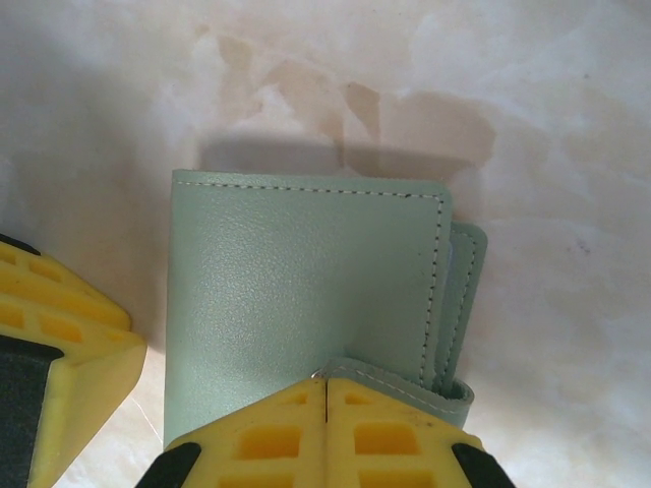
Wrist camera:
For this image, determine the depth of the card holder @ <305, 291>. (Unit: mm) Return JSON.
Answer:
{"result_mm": 95}
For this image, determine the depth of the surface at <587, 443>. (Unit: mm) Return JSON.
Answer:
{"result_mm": 109}
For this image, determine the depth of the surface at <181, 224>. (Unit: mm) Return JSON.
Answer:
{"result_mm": 98}
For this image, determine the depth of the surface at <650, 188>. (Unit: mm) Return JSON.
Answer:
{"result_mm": 94}
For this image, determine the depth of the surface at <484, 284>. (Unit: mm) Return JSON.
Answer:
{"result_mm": 106}
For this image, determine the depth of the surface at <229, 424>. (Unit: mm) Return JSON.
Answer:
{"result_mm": 70}
